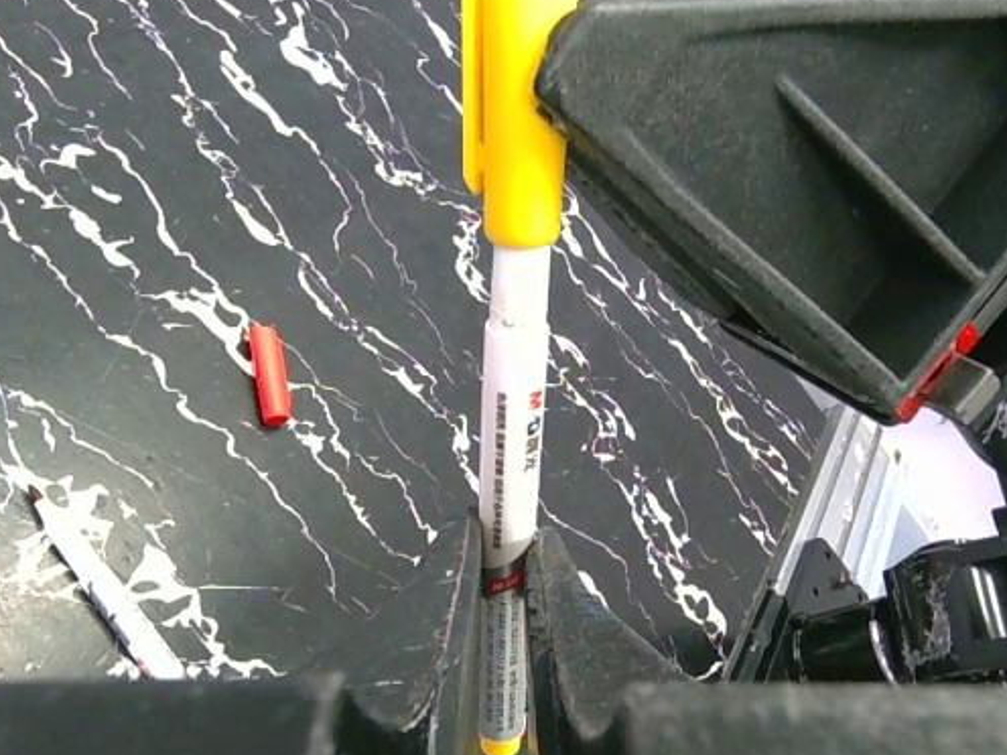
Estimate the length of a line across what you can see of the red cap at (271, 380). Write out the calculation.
Actual size ≈ 4.3 cm
Endpoints: (263, 328), (279, 426)
Size in the image = √((279 - 263)² + (426 - 328)²) = 99 px
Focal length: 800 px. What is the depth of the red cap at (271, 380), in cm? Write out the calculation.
Distance from the camera = focal length × actual size / size in the image = 800 × 4.3 / 99 = 34.7 cm
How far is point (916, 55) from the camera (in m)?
0.12
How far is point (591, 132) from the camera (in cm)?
10.1
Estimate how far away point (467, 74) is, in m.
0.10
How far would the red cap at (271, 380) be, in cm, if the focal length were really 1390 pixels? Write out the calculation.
Distance from the camera = focal length × actual size / size in the image = 1390 × 4.3 / 99 = 60.4 cm
